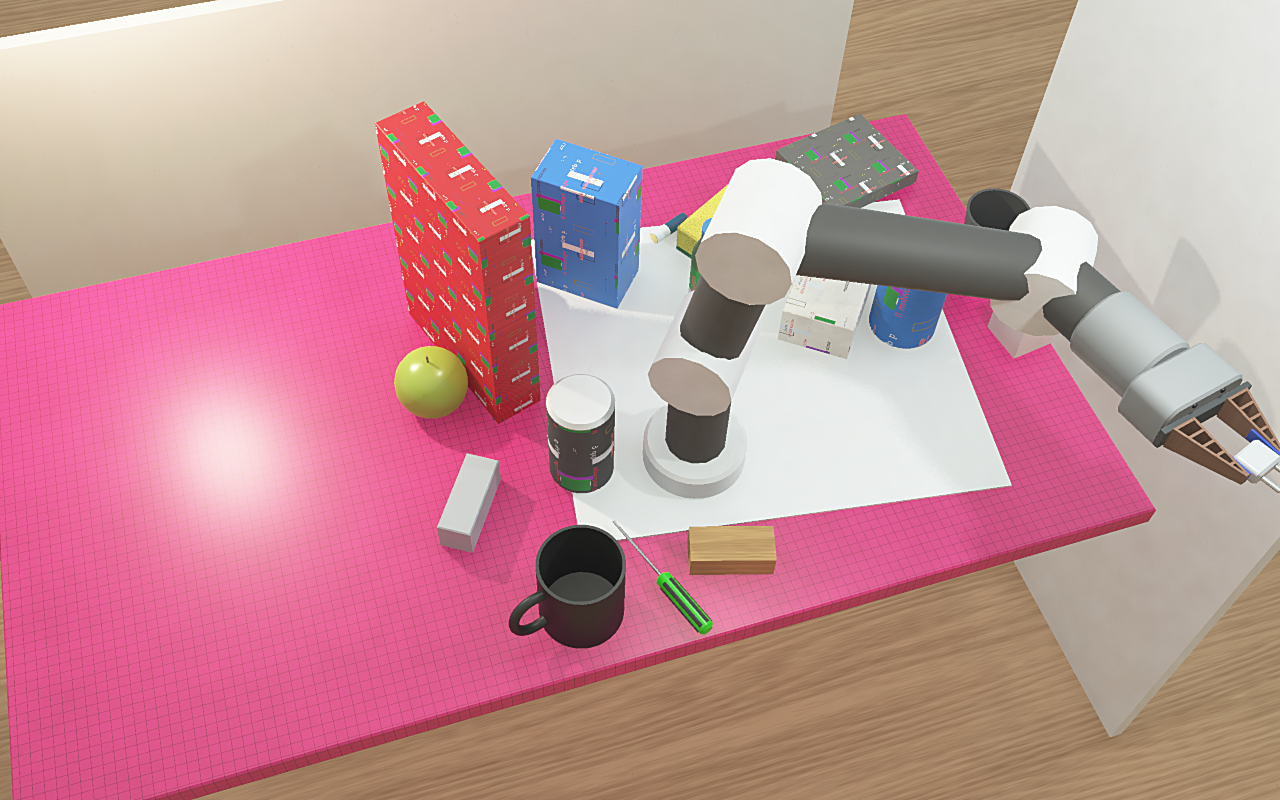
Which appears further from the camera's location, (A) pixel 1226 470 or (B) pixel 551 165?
(B) pixel 551 165

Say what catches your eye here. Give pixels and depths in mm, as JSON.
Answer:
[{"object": "box", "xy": [850, 163], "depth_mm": 1597}, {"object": "charger", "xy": [1259, 462], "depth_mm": 1069}]

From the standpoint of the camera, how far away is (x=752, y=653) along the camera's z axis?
2.075 m

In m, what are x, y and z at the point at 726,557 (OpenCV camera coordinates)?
(0.083, 0.152, 1.273)

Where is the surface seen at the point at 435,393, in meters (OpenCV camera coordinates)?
(-0.208, -0.007, 1.342)

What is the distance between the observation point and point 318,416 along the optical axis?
4.561 feet

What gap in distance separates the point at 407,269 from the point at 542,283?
172 mm

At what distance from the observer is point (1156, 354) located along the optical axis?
1.107 meters

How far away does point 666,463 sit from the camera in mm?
1323

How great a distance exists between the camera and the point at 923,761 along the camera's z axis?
198.1 centimetres

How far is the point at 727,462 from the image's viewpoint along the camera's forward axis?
52.20 inches

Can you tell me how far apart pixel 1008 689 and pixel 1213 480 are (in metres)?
0.581

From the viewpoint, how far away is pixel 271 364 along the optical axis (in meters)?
1.428

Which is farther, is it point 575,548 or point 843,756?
point 843,756

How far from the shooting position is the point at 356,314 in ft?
4.828

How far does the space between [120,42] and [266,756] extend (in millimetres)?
821

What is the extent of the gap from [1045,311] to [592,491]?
0.471m

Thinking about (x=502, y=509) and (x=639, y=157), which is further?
(x=639, y=157)
